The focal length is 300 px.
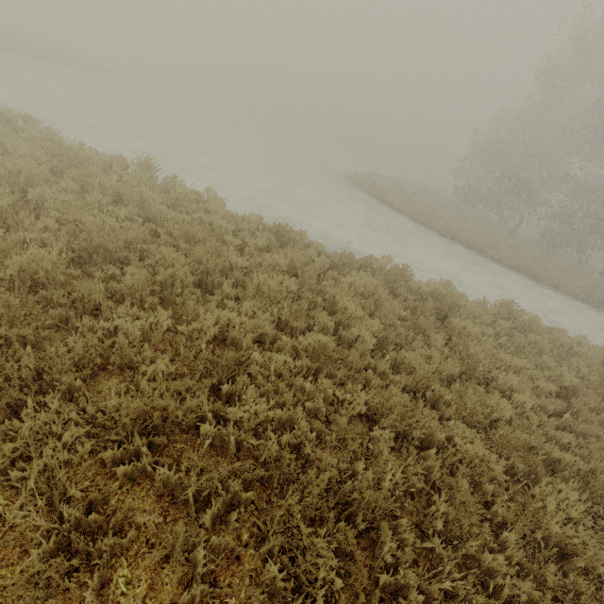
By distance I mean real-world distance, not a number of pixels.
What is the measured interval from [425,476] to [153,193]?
8738 mm

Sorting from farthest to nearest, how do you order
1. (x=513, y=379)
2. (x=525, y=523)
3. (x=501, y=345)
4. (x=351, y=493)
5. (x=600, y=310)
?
(x=600, y=310) > (x=501, y=345) > (x=513, y=379) > (x=525, y=523) > (x=351, y=493)

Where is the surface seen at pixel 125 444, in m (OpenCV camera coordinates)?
(-1.87, 1.50, 3.19)

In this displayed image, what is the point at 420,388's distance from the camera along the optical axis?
5441 mm

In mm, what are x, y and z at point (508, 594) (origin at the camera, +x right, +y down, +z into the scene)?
(2091, 2962, 3062)

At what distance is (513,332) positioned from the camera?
877cm

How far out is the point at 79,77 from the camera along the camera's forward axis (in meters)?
23.1

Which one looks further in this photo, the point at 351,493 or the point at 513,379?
the point at 513,379

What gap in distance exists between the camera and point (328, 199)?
17406mm

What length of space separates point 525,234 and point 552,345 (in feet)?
101

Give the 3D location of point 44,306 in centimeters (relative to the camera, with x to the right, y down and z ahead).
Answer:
(-366, 6, 430)

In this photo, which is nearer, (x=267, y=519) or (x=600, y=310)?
(x=267, y=519)

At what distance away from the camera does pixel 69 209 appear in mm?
5859

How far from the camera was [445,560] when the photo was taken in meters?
3.12

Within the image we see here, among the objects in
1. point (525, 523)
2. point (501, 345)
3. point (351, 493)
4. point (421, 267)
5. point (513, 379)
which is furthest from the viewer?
point (421, 267)

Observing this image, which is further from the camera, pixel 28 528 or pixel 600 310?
pixel 600 310

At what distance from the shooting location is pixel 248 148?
900 inches

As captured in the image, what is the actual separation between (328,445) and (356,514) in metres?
0.72

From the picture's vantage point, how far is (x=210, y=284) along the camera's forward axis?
19.2ft

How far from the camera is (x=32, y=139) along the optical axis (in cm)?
850
